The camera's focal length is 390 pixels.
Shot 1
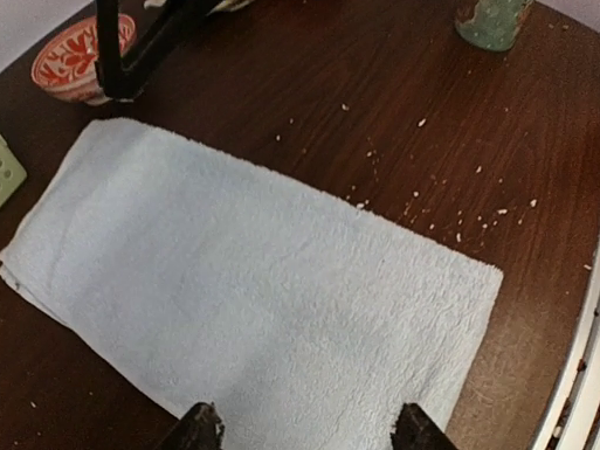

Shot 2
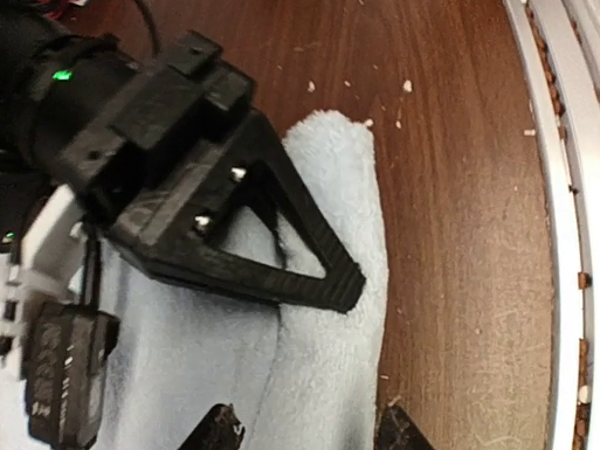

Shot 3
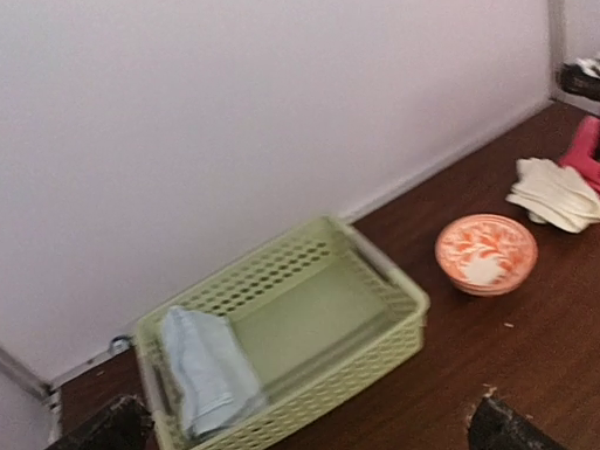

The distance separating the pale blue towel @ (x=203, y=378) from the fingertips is 33.4 centimetres.
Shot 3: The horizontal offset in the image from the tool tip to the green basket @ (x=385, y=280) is 9.0 centimetres right.
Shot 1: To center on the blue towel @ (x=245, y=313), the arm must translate left.
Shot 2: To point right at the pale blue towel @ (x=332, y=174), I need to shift 1.1 centimetres right and 3.7 centimetres up.
